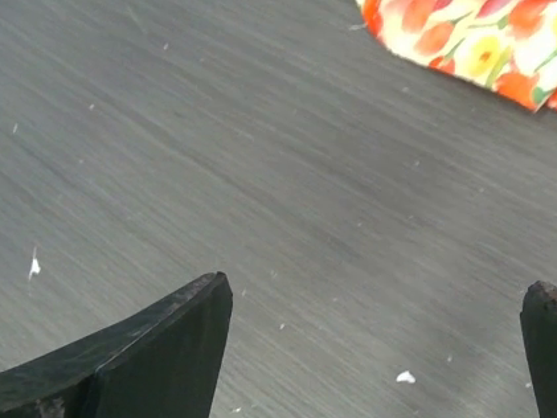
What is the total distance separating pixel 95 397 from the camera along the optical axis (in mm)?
88

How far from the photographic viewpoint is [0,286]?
0.452 metres

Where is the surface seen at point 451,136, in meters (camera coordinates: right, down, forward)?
(0.110, -0.046, 0.351)

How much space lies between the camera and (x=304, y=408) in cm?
33.5

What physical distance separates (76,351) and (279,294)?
265 mm

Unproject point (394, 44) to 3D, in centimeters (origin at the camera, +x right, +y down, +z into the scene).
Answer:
(7.9, -11.1, 38.2)

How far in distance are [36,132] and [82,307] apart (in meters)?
0.154

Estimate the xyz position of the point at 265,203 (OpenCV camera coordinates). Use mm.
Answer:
(-7, -4, 389)

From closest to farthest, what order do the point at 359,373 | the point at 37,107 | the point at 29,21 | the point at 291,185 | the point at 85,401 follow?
the point at 85,401
the point at 359,373
the point at 291,185
the point at 37,107
the point at 29,21

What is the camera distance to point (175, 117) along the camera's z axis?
44.0 cm

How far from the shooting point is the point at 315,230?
36.8 cm

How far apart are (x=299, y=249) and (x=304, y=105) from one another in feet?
0.337

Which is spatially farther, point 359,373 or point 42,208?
point 42,208

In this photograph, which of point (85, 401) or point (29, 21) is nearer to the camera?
point (85, 401)

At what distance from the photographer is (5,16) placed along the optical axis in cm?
54.6

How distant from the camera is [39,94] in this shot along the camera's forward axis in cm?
50.0

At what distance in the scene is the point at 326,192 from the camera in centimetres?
37.3

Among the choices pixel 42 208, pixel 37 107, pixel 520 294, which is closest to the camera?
pixel 520 294

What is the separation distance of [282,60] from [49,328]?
247mm

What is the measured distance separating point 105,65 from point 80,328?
0.206m

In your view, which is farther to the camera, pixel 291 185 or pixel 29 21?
pixel 29 21

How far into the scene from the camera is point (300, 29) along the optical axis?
422 mm

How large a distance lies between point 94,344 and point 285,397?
255mm
